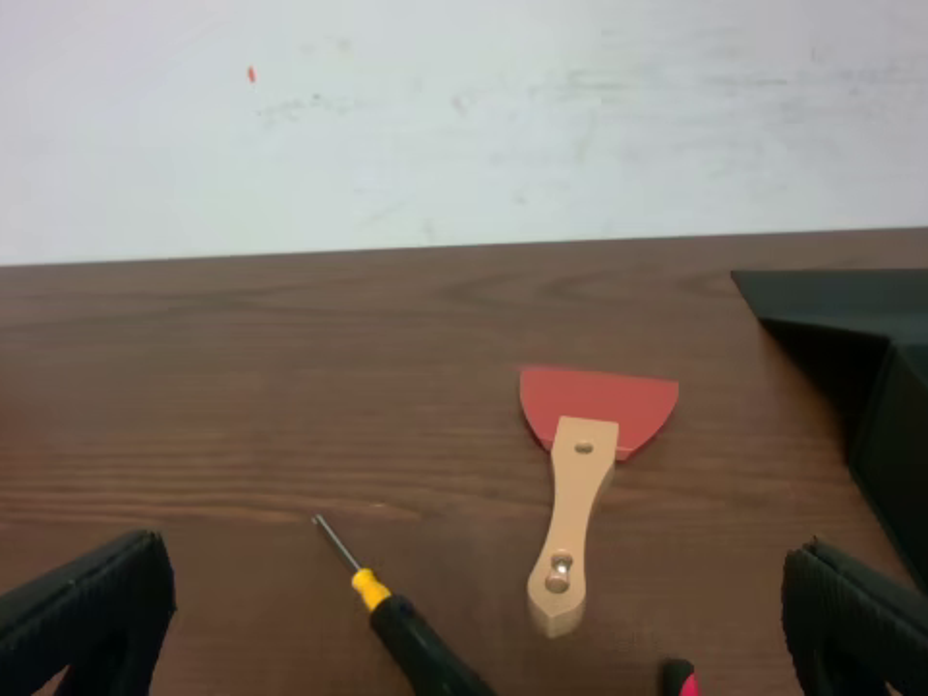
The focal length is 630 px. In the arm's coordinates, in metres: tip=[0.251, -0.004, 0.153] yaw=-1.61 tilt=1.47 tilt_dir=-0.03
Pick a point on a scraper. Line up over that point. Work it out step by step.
Scraper: at (584, 482)
Where the gripper would land: below the picture
Error right in the picture ≈ 0.044 m
Error up in the picture ≈ 0.170 m
Picture right, in the arm's axes = (cos(yaw), sin(yaw)) = (cos(-1.61), sin(-1.61)) = (-0.039, -0.999)
Picture up, in the arm's axes = (-sin(yaw), cos(yaw)) = (0.999, -0.039)
Move = error right * picture right + error up * picture up = 0.044 * (-0.039, -0.999) + 0.170 * (0.999, -0.039) = (0.168, -0.051) m
Target = tip + move = (0.251, -0.004) + (0.168, -0.051) = (0.419, -0.055) m
Length of the move = sqrt(0.168^2 + (-0.051)^2) = 0.176 m
Lined up before moving (within 0.02 m)? 0.176 >= 0.02, so no
